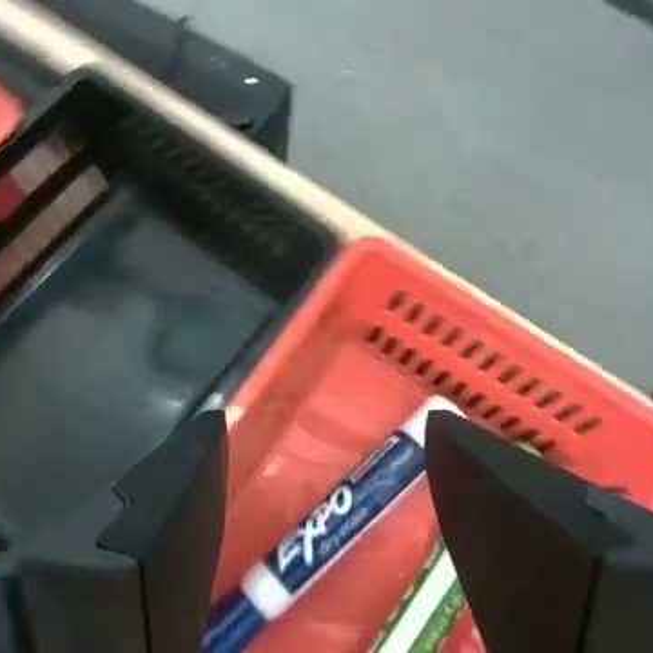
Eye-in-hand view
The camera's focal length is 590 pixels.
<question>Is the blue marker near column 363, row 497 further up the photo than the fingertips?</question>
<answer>no</answer>
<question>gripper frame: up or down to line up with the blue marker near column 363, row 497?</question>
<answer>down</answer>
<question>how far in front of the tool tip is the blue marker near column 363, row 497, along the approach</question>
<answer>6.6 cm</answer>
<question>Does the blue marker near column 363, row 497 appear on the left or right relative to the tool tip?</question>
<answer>right</answer>
